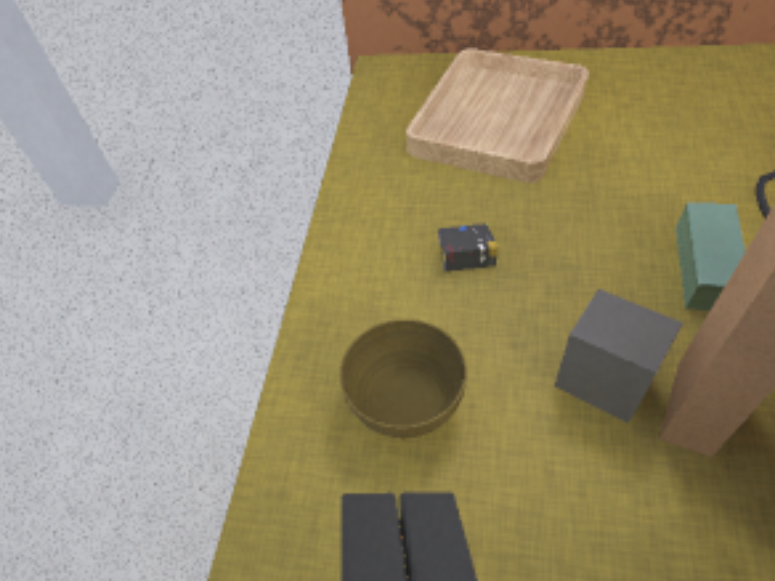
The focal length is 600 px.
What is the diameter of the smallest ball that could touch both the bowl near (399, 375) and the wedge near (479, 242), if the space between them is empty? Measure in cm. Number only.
8.3
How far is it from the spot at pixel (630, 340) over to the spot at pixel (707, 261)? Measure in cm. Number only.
12.5
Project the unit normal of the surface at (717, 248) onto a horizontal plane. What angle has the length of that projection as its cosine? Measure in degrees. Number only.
90
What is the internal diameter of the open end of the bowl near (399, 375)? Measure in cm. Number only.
8.1
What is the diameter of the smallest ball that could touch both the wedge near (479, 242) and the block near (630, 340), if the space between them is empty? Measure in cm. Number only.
9.5
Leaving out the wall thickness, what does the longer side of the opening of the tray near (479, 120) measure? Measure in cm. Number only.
14.1
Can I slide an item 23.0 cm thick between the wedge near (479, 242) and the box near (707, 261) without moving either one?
No
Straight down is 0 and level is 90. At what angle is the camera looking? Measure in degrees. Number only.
39
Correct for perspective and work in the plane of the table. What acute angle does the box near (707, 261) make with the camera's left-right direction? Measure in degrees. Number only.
81
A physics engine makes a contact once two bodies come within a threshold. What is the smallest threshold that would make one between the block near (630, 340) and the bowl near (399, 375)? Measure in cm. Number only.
6.2
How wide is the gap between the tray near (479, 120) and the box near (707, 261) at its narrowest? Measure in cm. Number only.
11.9
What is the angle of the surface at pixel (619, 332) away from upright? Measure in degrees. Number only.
90
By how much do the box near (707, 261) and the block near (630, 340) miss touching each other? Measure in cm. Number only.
6.7
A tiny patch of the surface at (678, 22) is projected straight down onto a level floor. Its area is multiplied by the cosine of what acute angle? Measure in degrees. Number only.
90
